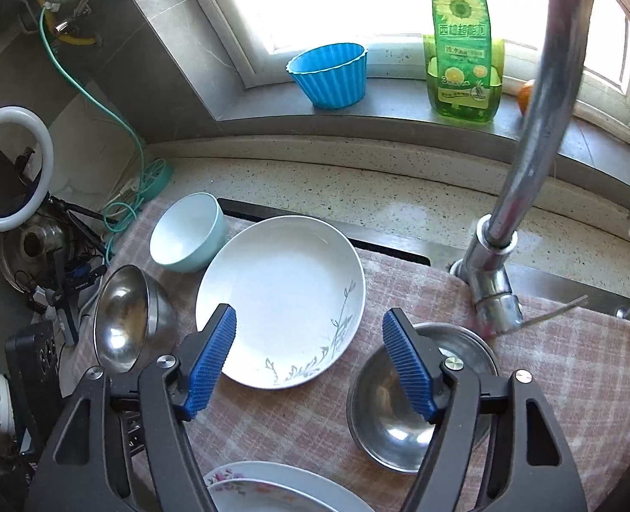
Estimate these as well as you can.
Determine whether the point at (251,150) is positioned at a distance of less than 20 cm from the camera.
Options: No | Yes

No

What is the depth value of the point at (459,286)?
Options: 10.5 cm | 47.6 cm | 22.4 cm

22.4 cm

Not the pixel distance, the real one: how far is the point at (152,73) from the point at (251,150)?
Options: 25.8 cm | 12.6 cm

25.8 cm

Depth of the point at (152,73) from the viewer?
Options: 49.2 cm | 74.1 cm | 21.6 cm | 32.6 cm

32.6 cm

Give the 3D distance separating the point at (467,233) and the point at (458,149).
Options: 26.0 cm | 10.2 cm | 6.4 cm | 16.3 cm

10.2 cm

